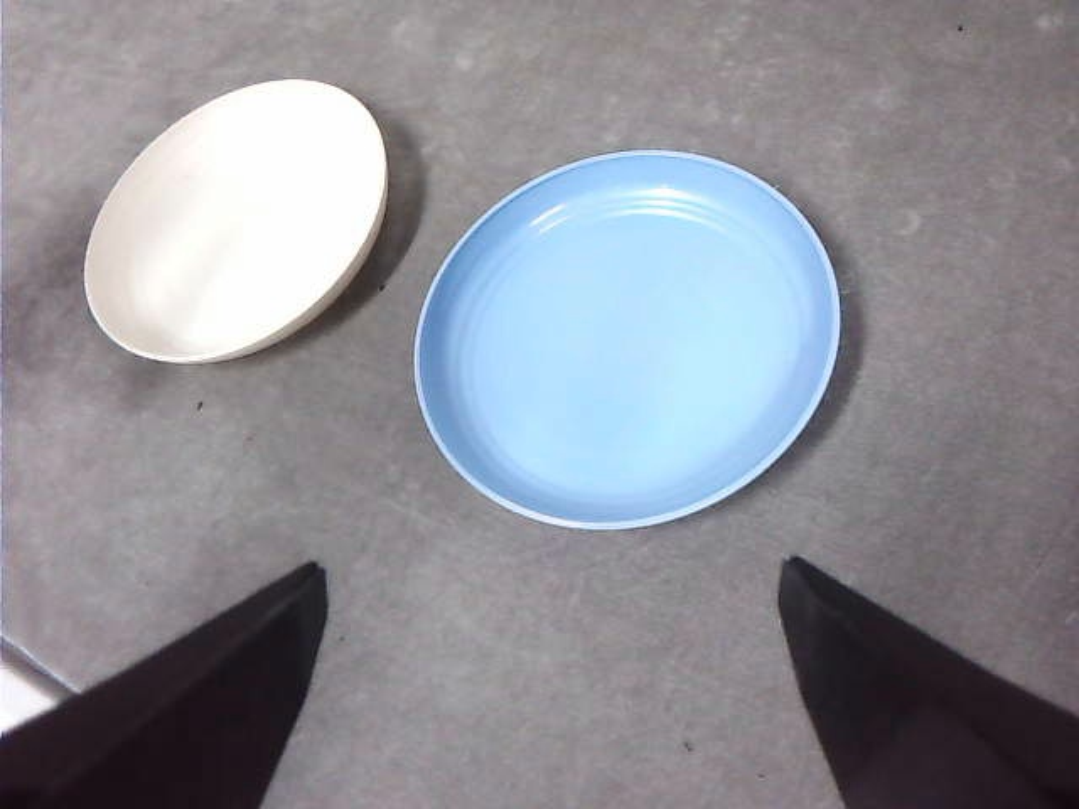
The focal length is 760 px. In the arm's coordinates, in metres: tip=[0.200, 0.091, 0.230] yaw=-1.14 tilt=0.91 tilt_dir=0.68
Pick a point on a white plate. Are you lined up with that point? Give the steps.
White plate: at (236, 219)
Going straight down, the gripper lands at: (711, 725)
Gap right in the image ≈ -0.262 m
Gap up in the image ≈ 0.297 m
Image right, in the arm's axes = (cos(yaw), sin(yaw)) = (cos(-1.14), sin(-1.14)) = (0.418, -0.909)
Image up, in the arm's axes = (-sin(yaw), cos(yaw)) = (0.909, 0.418)
Move = gap right × image right + gap up × image up = -0.262 × (0.418, -0.909) + 0.297 × (0.909, 0.418) = (0.160, 0.362) m
New position = tip + move = (0.200, 0.091) + (0.160, 0.362) = (0.360, 0.453) m
Distance to move = √(0.160² + 0.362²) = 0.396 m
Lined up (within 0.02 m)? 0.396 ≥ 0.02, so no
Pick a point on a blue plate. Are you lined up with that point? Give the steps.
Blue plate: at (628, 336)
Going straight down, the gripper lands at: (711, 725)
Gap right in the image ≈ -0.022 m
Gap up in the image ≈ 0.175 m
Image right, in the arm's axes = (cos(yaw), sin(yaw)) = (cos(-1.14), sin(-1.14)) = (0.418, -0.909)
Image up, in the arm's axes = (-sin(yaw), cos(yaw)) = (0.909, 0.418)
Move = gap right × image right + gap up × image up = -0.022 × (0.418, -0.909) + 0.175 × (0.909, 0.418) = (0.150, 0.093) m
New position = tip + move = (0.200, 0.091) + (0.150, 0.093) = (0.350, 0.184) m
Distance to move = √(0.150² + 0.093²) = 0.176 m
Lined up (within 0.02 m)? 0.176 ≥ 0.02, so no
